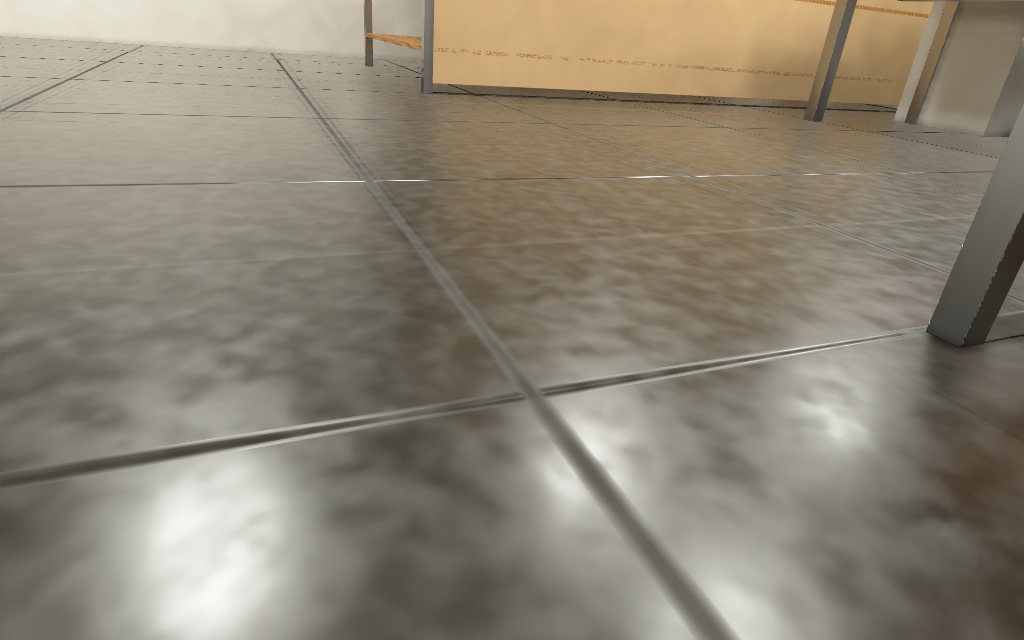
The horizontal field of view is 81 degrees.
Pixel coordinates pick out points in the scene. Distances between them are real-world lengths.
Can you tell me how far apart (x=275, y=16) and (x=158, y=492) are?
17.105ft

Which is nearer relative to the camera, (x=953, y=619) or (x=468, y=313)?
(x=953, y=619)

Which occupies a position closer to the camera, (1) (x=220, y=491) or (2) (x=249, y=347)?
(1) (x=220, y=491)

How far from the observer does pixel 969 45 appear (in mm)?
3324

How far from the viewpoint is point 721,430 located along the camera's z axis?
58.2cm

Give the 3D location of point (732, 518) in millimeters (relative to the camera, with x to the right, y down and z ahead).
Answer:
(175, 157, 474)

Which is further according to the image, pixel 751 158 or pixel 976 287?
pixel 751 158

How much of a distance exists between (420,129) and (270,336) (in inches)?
59.64

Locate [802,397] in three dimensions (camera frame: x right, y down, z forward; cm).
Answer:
(31.5, 8.4, 65.0)

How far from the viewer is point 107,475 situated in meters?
0.463

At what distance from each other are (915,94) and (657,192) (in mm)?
3151

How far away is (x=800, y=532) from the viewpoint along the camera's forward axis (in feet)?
1.530

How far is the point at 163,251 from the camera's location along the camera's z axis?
87.9 cm

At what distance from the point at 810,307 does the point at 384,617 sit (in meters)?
0.755

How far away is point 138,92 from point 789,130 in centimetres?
280.8

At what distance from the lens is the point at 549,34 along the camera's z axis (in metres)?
3.156

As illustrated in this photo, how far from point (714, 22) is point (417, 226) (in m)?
3.177

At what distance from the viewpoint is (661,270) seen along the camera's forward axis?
3.195 feet

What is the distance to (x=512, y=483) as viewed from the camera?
19.32 inches

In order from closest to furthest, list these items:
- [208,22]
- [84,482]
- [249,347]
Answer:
[84,482]
[249,347]
[208,22]

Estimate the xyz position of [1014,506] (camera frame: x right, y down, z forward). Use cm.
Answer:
(43.2, 16.0, 51.4)

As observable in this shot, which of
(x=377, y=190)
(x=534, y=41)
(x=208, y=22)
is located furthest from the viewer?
(x=208, y=22)

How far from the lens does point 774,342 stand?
767 millimetres
